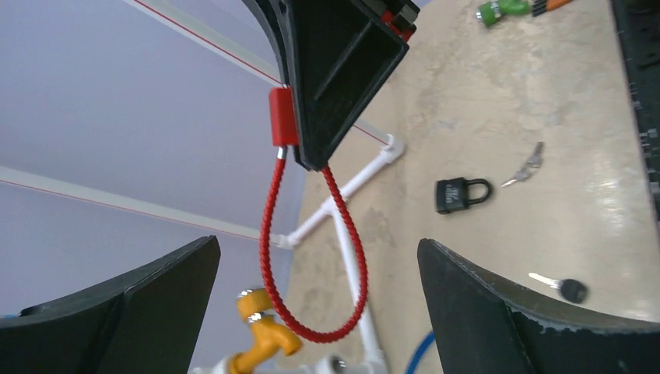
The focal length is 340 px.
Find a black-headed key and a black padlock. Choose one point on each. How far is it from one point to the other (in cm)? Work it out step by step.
Black-headed key: at (564, 290), depth ~ 40.2 cm
Black padlock: at (461, 193), depth ~ 52.8 cm
Gap in the image plane ~ 14.0 cm
Depth gap = 52.8 - 40.2 = 12.6 cm
Distance = sqrt(gap in the image plane**2 + depth gap**2) = sqrt(14.0**2 + 12.6**2) = 18.8 cm
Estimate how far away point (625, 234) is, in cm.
38.1
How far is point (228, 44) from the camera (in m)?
0.452
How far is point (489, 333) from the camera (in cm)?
8.0
